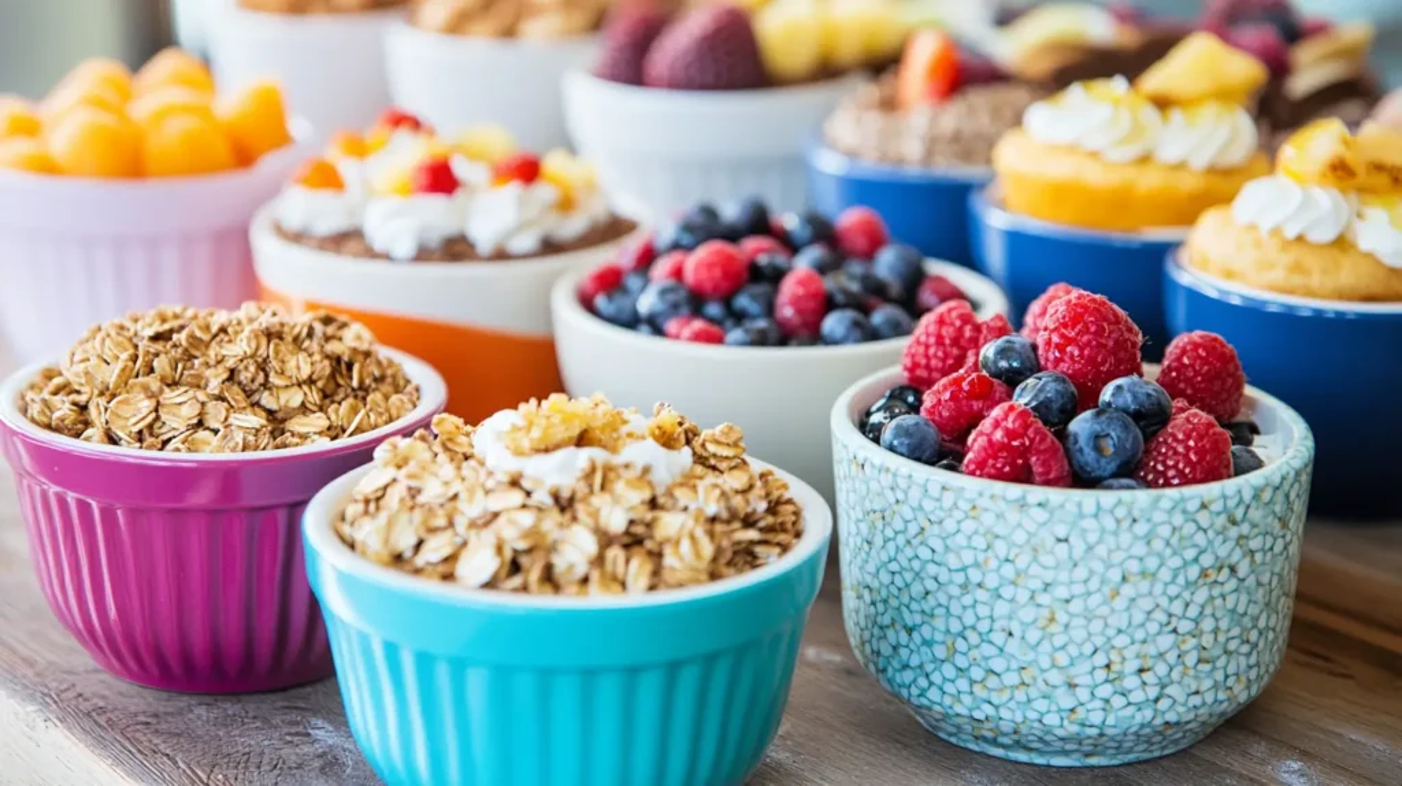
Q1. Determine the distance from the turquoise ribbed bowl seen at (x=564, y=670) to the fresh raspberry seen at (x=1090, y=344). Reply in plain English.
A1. The actual distance between the turquoise ribbed bowl seen at (x=564, y=670) and the fresh raspberry seen at (x=1090, y=344) is close to 14.0 cm.

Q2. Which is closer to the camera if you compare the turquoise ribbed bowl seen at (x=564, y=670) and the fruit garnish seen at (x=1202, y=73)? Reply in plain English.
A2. The nearer to the camera, of the turquoise ribbed bowl seen at (x=564, y=670) and the fruit garnish seen at (x=1202, y=73), is the turquoise ribbed bowl.

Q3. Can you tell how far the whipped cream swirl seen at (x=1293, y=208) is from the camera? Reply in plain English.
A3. The z-distance from the camera to the whipped cream swirl seen at (x=1293, y=208) is 62.9 cm.

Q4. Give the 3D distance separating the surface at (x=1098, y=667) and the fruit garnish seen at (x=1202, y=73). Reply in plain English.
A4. The Euclidean distance from the surface at (x=1098, y=667) to the fruit garnish seen at (x=1202, y=73) measures 23.9 cm.

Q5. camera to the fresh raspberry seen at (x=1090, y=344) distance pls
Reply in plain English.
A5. The distance between the lens and the fresh raspberry seen at (x=1090, y=344) is 54.5 cm.

